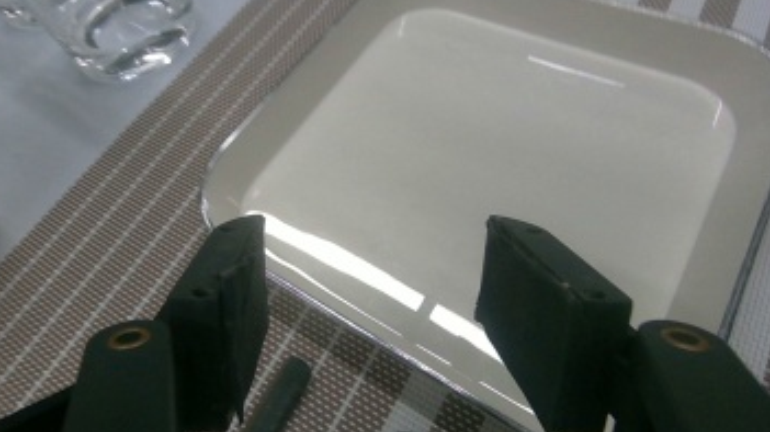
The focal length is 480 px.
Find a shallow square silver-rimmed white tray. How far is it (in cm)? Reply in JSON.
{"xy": [494, 95], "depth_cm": 18.3}
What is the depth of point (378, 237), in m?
0.160
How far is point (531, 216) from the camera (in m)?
0.156
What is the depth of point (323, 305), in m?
0.134
